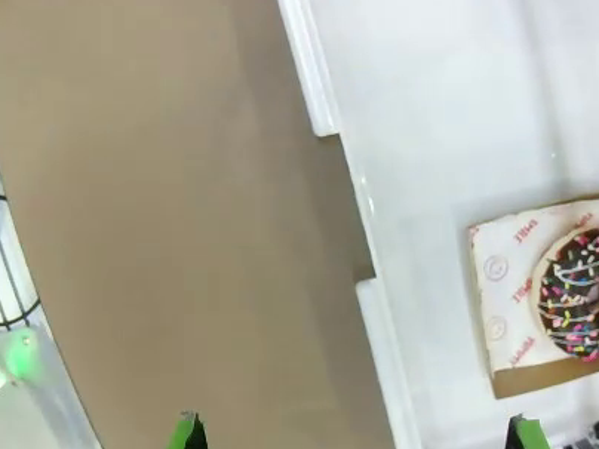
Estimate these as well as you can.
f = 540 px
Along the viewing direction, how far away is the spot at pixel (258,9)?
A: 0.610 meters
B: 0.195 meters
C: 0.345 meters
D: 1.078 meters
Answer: C
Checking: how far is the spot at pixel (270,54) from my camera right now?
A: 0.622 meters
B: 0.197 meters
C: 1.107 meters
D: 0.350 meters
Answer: D
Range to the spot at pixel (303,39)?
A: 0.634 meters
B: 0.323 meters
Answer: B
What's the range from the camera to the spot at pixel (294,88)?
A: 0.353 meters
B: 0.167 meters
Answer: A
